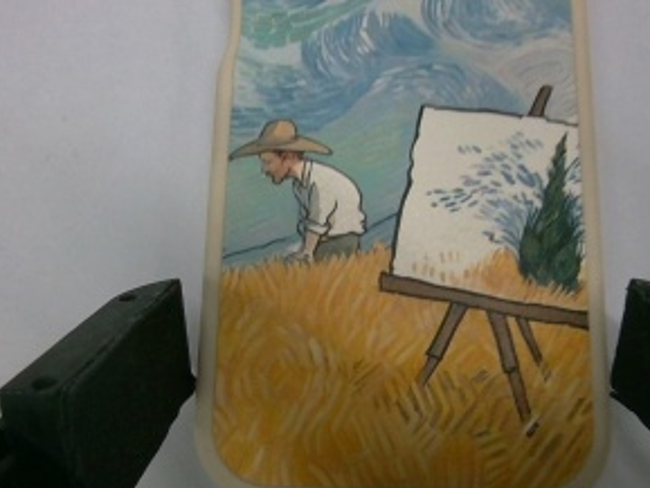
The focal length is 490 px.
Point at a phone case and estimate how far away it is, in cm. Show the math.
Pixel: (401, 356)
Endpoints: (208, 255), (597, 255)
Size in pixels = 597 - 208 = 389 px
Real size ≈ 7.8 cm
Depth = focal length * real size / size in pixels = 490 * 7.8 / 389 = 9.8 cm
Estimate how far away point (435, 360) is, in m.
0.094
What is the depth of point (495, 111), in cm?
10.2
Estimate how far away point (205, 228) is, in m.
0.110
